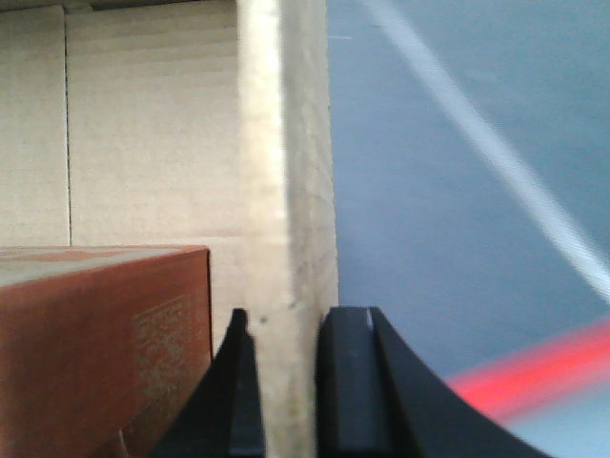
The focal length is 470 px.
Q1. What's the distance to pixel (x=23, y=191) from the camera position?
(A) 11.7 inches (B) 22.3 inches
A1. (A) 11.7 inches

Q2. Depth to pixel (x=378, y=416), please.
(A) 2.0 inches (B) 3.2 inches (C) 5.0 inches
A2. (B) 3.2 inches

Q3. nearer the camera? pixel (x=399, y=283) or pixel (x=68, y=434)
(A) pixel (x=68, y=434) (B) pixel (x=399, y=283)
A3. (A) pixel (x=68, y=434)

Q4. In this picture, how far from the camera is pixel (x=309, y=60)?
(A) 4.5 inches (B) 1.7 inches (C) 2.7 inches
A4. (A) 4.5 inches

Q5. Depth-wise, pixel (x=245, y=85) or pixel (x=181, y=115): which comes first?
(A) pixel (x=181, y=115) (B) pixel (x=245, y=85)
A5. (B) pixel (x=245, y=85)

